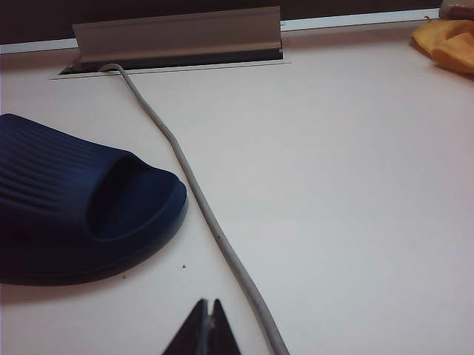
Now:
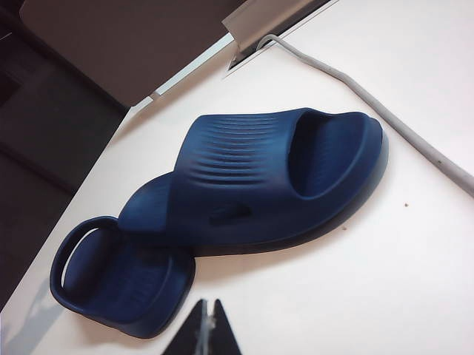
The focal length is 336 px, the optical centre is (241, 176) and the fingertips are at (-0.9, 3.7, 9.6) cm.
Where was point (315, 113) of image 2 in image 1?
[135, 160]
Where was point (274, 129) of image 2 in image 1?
[89, 160]
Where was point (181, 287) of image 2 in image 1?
out of view
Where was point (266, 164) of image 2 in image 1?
[67, 193]
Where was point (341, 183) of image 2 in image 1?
[136, 233]
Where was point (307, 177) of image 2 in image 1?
[106, 218]
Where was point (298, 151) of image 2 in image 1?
[107, 190]
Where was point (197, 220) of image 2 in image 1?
out of view
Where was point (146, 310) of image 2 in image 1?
out of view
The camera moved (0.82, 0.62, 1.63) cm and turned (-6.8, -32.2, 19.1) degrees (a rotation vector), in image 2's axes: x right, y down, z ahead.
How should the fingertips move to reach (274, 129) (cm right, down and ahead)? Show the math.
In image 1: (89, 160)
Lens distortion: small
Without the rotation = (89, 160) rotated by (6.8, 32.2, -19.1) degrees = (280, 139)
Parallax in y = 139 - 129 = 10 px
Pixels from centre = 139 - 176 = -37 px
Depth = (focal length * move down - pixels from centre * move ahead) / parallax = (336 * 0.62 - (-37) * 1.63) / 10 = (208.32 - (-60.31)) / 10 = 268.63 / 10 = 26.9 cm
Right of the camera = (x - centre x) * depth / focal length = (274 - 241) * 26.9 / 336 = 2.6 cm
Down from the camera = (y - centre y) * depth / focal length = (129 - 176) * 26.9 / 336 = -3.8 cm
Offset = (right, down, depth) - fingertips = (2.6, -3.8, 26.9) - (-0.9, 3.7, 9.6) = (3.5, -7.5, 17.3) cm
Would closing now pinch that exact spot? no
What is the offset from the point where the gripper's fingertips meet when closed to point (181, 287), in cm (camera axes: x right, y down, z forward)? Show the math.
In image 1: out of view, so can't triangulate
Estimated depth: about 30.1 cm
Right of the camera = (x - centre x) * depth / focal length = (181 - 241) * 30.1 / 336 = -5.4 cm
Down from the camera = (y - centre y) * depth / focal length = (287 - 176) * 30.1 / 336 = 9.9 cm
Offset = (right, down, depth) - fingertips = (-5.4, 9.9, 30.1) - (-0.9, 3.7, 9.6) = (-4.5, 6.2, 20.5) cm
Would closing now pinch that exact spot? no
